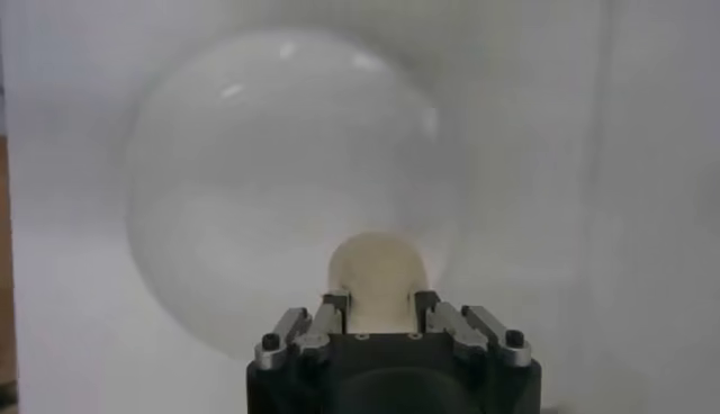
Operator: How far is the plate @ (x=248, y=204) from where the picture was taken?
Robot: The depth is 36.0 cm.
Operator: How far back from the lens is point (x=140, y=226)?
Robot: 33.5 cm, roughly.
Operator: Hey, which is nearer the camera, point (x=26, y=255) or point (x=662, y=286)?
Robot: Point (x=26, y=255) is closer to the camera.
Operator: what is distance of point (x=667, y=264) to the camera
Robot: Looks like 48.1 cm.
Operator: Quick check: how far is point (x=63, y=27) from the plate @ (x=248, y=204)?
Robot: Somewhere around 21.2 cm.
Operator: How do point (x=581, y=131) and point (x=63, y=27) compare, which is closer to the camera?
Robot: Point (x=63, y=27) sits closer.
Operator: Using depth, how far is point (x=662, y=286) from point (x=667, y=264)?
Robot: Somewhere around 2.9 cm.
